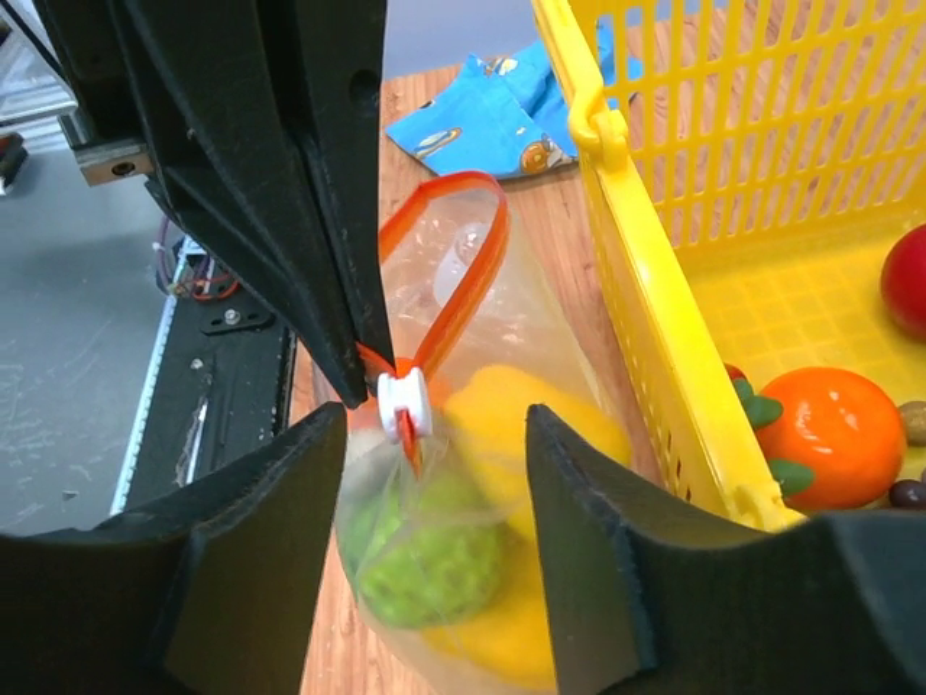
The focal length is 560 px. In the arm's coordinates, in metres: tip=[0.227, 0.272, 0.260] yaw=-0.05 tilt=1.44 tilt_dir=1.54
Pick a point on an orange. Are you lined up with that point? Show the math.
Orange: at (841, 426)
Where the gripper would land if lowered straight down: (481, 524)
Error right in the picture ≈ 0.192 m
Error up in the picture ≈ 0.063 m
Picture right, in the arm's axes = (cos(yaw), sin(yaw)) = (cos(-0.05), sin(-0.05)) = (0.999, -0.050)
Picture up, in the arm's axes = (-sin(yaw), cos(yaw)) = (0.050, 0.999)
Move = error right · picture right + error up · picture up = 0.192 · (0.999, -0.050) + 0.063 · (0.050, 0.999) = (0.195, 0.053) m
Target = tip + move = (0.227, 0.272) + (0.195, 0.053) = (0.422, 0.325) m
Length of the move = √(0.195² + 0.053²) = 0.202 m
Lined up (within 0.02 m)? 0.202 ≥ 0.02, so no
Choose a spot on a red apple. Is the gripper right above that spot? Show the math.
Red apple: at (905, 264)
Where the gripper would land if lowered straight down: (481, 524)
Error right in the picture ≈ 0.269 m
Error up in the picture ≈ 0.172 m
Picture right, in the arm's axes = (cos(yaw), sin(yaw)) = (cos(-0.05), sin(-0.05)) = (0.999, -0.050)
Picture up, in the arm's axes = (-sin(yaw), cos(yaw)) = (0.050, 0.999)
Move = error right · picture right + error up · picture up = 0.269 · (0.999, -0.050) + 0.172 · (0.050, 0.999) = (0.277, 0.158) m
Target = tip + move = (0.227, 0.272) + (0.277, 0.158) = (0.504, 0.430) m
Length of the move = √(0.277² + 0.158²) = 0.319 m
Lined up (within 0.02 m)? 0.319 ≥ 0.02, so no
